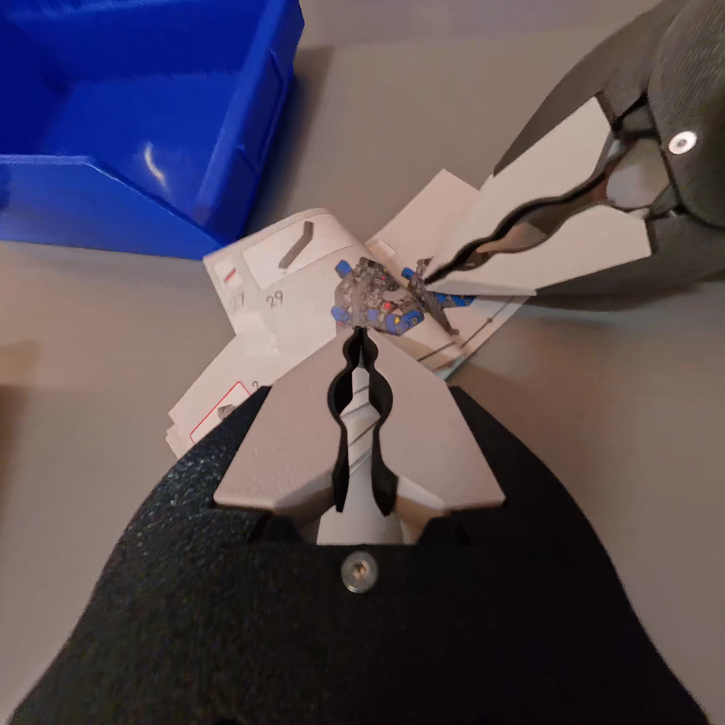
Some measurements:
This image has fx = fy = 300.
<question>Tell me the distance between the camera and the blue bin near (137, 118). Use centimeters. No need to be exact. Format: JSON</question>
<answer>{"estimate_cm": 29}</answer>
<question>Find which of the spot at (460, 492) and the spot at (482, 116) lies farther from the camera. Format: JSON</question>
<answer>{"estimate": "spot at (482, 116)"}</answer>
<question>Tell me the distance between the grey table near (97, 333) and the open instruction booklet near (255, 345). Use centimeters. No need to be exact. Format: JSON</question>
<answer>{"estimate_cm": 17}</answer>
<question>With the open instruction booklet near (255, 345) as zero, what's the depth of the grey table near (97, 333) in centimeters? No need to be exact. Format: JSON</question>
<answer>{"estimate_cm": 7}</answer>
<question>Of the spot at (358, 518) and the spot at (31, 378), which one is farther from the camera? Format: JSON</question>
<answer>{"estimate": "spot at (31, 378)"}</answer>
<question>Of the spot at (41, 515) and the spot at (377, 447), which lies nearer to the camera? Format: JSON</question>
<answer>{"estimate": "spot at (377, 447)"}</answer>
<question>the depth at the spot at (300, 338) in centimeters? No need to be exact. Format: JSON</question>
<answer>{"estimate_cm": 16}</answer>
